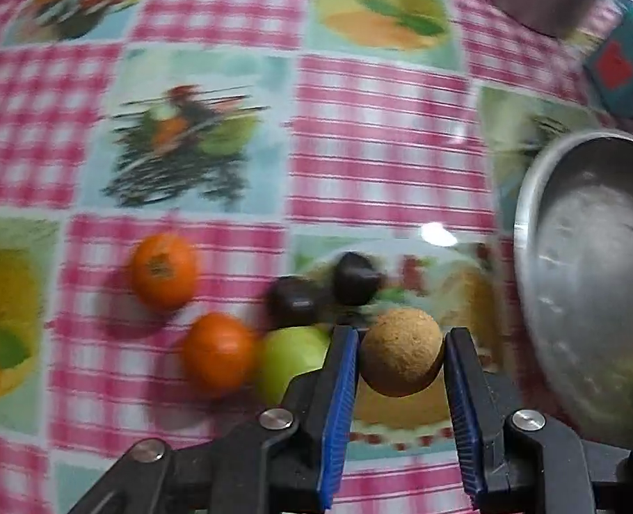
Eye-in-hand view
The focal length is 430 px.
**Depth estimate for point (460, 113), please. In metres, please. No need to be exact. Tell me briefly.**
The distance from the camera to point (460, 113) is 0.26 metres.

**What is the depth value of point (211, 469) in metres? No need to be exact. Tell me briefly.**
Point (211, 469) lies at roughly 0.07 metres from the camera.

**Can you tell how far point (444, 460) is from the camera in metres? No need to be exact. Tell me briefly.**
Point (444, 460) is at a depth of 0.19 metres.

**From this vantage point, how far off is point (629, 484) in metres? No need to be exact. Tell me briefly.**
The camera sees point (629, 484) at a depth of 0.05 metres.

